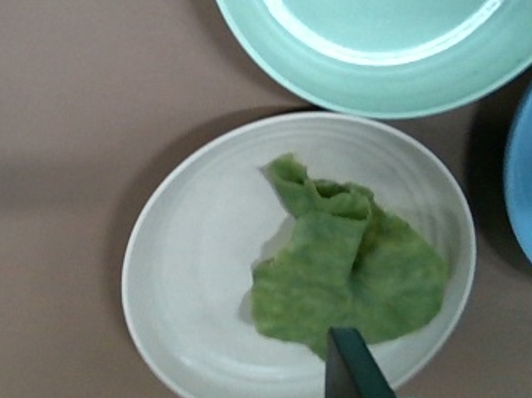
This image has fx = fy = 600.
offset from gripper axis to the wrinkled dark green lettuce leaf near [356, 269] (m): 0.105 to the right, 0.031 down
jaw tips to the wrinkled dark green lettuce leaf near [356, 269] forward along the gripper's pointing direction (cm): 17.0
